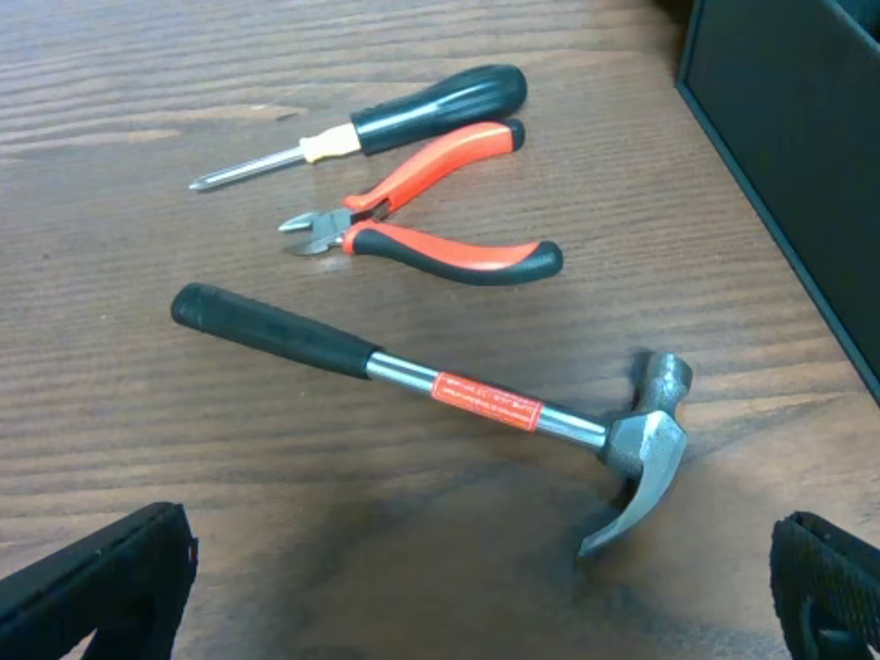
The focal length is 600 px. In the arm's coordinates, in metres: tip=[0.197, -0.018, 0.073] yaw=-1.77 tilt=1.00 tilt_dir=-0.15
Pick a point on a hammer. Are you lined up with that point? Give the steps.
Hammer: at (637, 442)
Going straight down, the gripper lands at: (504, 602)
Error right in the image ~ 0.041 m
Error up in the image ~ 0.041 m
Image right, in the arm's axes = (cos(yaw), sin(yaw)) = (cos(-1.77), sin(-1.77)) = (-0.198, -0.980)
Image up, in the arm's axes = (-sin(yaw), cos(yaw)) = (0.980, -0.198)
Move = error right * image right + error up * image up = 0.041 * (-0.198, -0.980) + 0.041 * (0.980, -0.198) = (0.032, -0.048) m
Target = tip + move = (0.197, -0.018) + (0.032, -0.048) = (0.229, -0.066) m
Length of the move = sqrt(0.032**2 + (-0.048)**2) = 0.058 m
Lined up (within 0.02 m)? 0.058 >= 0.02, so no
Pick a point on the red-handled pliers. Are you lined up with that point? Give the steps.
Red-handled pliers: at (352, 228)
Going straight down, the gripper lands at: (504, 602)
Error right in the image ~ -0.055 m
Error up in the image ~ 0.130 m
Image right, in the arm's axes = (cos(yaw), sin(yaw)) = (cos(-1.77), sin(-1.77)) = (-0.198, -0.980)
Image up, in the arm's axes = (-sin(yaw), cos(yaw)) = (0.980, -0.198)
Move = error right * image right + error up * image up = -0.055 * (-0.198, -0.980) + 0.130 * (0.980, -0.198) = (0.138, 0.028) m
Target = tip + move = (0.197, -0.018) + (0.138, 0.028) = (0.335, 0.010) m
Length of the move = sqrt(0.138**2 + 0.028**2) = 0.141 m
Lined up (within 0.02 m)? 0.141 >= 0.02, so no
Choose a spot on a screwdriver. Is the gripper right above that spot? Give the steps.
Screwdriver: at (477, 94)
Going straight down, the gripper lands at: (504, 602)
Error right in the image ~ -0.008 m
Error up in the image ~ 0.194 m
Image right, in the arm's axes = (cos(yaw), sin(yaw)) = (cos(-1.77), sin(-1.77)) = (-0.198, -0.980)
Image up, in the arm's axes = (-sin(yaw), cos(yaw)) = (0.980, -0.198)
Move = error right * image right + error up * image up = -0.008 * (-0.198, -0.980) + 0.194 * (0.980, -0.198) = (0.192, -0.031) m
Target = tip + move = (0.197, -0.018) + (0.192, -0.031) = (0.389, -0.049) m
Length of the move = sqrt(0.192**2 + (-0.031)**2) = 0.194 m
Lined up (within 0.02 m)? 0.194 >= 0.02, so no
